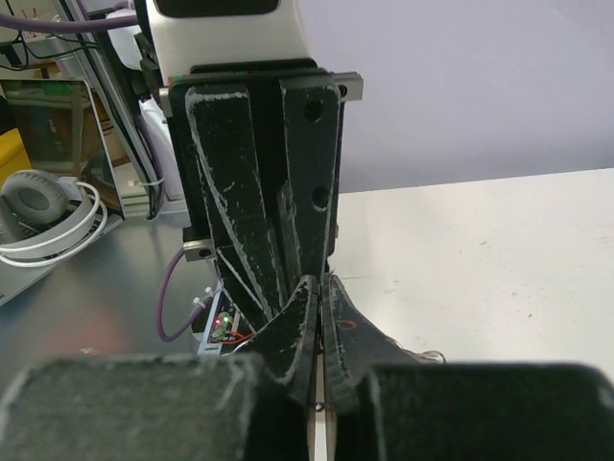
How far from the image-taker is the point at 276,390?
0.041 meters

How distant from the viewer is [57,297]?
0.640m

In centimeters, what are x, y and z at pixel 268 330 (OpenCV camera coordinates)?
(-0.9, 2.2, 9.3)

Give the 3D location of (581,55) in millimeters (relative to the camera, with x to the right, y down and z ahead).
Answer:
(424, -270, 617)

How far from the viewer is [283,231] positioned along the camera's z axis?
0.535 ft

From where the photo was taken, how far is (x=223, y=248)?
187 millimetres

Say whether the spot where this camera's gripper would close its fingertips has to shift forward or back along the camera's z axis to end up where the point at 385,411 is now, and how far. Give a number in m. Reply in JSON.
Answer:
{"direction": "back", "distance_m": 0.119}

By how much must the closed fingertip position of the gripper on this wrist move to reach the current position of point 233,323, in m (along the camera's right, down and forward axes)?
(-0.101, 0.102, 0.396)

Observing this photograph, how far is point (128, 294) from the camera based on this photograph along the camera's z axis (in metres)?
0.619

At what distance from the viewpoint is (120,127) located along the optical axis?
2.339 feet

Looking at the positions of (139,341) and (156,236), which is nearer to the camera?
(139,341)

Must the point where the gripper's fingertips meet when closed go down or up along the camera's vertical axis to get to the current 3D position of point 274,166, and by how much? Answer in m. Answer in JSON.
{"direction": "up", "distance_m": 0.044}

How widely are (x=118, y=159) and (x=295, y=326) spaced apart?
2.477 ft

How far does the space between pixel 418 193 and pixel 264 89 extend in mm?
580

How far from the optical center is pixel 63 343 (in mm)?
564

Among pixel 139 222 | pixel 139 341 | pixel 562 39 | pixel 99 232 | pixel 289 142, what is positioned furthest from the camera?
pixel 139 222

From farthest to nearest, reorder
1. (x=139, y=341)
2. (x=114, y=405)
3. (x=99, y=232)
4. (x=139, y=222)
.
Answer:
1. (x=139, y=222)
2. (x=99, y=232)
3. (x=139, y=341)
4. (x=114, y=405)

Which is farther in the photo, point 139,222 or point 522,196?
point 139,222

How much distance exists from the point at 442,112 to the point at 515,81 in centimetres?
12.1

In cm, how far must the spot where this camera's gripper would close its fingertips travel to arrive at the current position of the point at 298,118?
6.0

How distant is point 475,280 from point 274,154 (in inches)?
17.46

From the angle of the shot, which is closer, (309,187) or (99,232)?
(309,187)

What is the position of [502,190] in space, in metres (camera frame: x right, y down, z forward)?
(0.321, -0.065, 0.665)

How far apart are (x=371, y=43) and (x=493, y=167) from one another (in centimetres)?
32.1

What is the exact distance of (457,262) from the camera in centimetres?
55.7

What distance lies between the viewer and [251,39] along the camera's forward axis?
0.153 m

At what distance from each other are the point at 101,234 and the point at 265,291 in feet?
2.145
